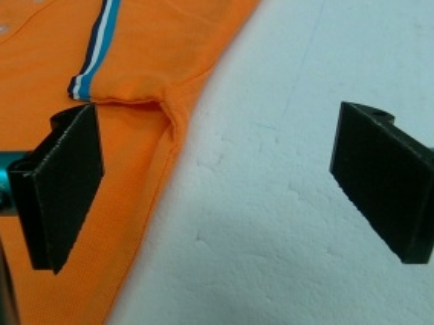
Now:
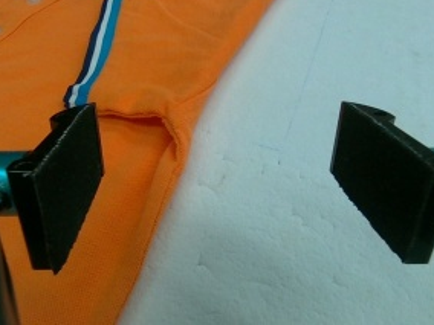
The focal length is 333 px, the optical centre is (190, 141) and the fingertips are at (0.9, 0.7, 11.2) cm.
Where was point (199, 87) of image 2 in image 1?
[196, 71]
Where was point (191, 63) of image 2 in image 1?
[189, 48]
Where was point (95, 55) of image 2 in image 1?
[97, 46]
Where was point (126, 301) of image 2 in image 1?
[127, 274]
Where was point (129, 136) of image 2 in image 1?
[129, 121]
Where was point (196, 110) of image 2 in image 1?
[193, 93]
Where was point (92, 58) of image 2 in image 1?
[94, 50]
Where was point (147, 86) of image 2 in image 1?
[146, 73]
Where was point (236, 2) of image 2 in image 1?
out of view
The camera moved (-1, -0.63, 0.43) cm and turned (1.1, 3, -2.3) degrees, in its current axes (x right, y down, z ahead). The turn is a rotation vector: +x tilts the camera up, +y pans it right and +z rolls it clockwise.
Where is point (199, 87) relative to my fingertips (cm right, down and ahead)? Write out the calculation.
Match in image 1: (196, 71)
Lens distortion: small
With the camera's turn undone = (196, 71) rotated by (-1.1, -3, 2.3) degrees = (181, 78)
Parallax in x = 181 - 199 = -18 px
Pixels from centre = 181 - 190 = -9 px
Depth = (focal length · move right - pixels from centre · move ahead) / parallax = (333 · (-1) - (-9) · 0.43) / (-18) = (-333 - (-3.87)) / (-18) = -329.13 / (-18) = 18.3 cm
Right of the camera = (x - centre x) · depth / focal length = (199 - 190) · 18.3 / 333 = 0.5 cm
Down from the camera = (y - centre y) · depth / focal length = (87 - 141) · 18.3 / 333 = -3.0 cm
Offset = (right, down, depth) - fingertips = (0.5, -3.0, 18.3) - (0.9, 0.7, 11.2) = (-0.4, -3.7, 7.1) cm
Between the fingers? no
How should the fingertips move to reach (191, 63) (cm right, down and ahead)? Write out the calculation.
Match in image 1: (189, 48)
Lens distortion: small
With the camera's turn undone = (189, 48) rotated by (-1.1, -3, 2.3) degrees = (175, 54)
Parallax in x = 175 - 191 = -16 px
Pixels from centre = 175 - 190 = -15 px
Depth = (focal length · move right - pixels from centre · move ahead) / parallax = (333 · (-1) - (-15) · 0.43) / (-16) = (-333 - (-6.45)) / (-16) = -326.55 / (-16) = 20.4 cm
Right of the camera = (x - centre x) · depth / focal length = (191 - 190) · 20.4 / 333 = 0.1 cm
Down from the camera = (y - centre y) · depth / focal length = (63 - 141) · 20.4 / 333 = -4.8 cm
Offset = (right, down, depth) - fingertips = (0.1, -4.8, 20.4) - (0.9, 0.7, 11.2) = (-0.8, -5.5, 9.2) cm
Between the fingers? no
